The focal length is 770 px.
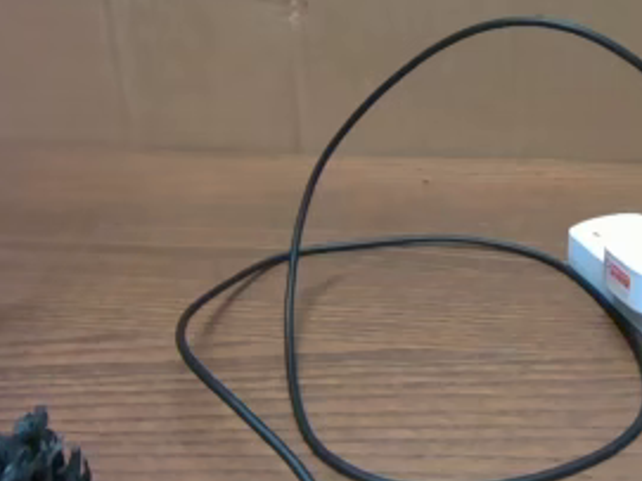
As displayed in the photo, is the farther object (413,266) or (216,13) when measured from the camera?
(216,13)

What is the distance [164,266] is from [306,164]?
168mm

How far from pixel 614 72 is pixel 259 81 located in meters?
0.285

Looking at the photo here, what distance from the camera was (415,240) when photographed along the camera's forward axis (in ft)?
1.689

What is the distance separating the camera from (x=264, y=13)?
0.610 metres

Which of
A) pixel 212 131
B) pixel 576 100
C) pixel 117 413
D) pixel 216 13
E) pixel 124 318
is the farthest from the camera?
pixel 212 131

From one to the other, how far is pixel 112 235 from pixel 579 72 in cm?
36.0

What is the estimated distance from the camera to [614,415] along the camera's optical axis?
354mm

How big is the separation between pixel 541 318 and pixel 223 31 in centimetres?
35.4

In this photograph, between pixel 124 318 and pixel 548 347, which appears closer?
pixel 548 347

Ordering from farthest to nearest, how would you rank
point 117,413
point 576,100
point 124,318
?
point 576,100 → point 124,318 → point 117,413

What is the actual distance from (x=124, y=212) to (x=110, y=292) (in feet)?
0.360

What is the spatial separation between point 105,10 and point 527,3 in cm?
33.5

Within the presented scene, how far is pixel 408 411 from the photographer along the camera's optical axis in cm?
37.4

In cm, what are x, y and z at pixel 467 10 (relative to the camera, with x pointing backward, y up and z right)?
(-56.7, 17.5, 11.1)

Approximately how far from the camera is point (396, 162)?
62.9cm

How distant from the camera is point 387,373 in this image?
1.314 ft

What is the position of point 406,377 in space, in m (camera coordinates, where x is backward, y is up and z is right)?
(-0.397, -0.070, 0.044)

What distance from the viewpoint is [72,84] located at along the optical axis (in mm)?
683

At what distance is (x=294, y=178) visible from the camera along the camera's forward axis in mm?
616

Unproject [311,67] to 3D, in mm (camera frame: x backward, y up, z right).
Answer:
(-622, 139, -6)

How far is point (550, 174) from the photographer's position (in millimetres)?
587

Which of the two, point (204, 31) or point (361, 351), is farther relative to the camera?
point (204, 31)
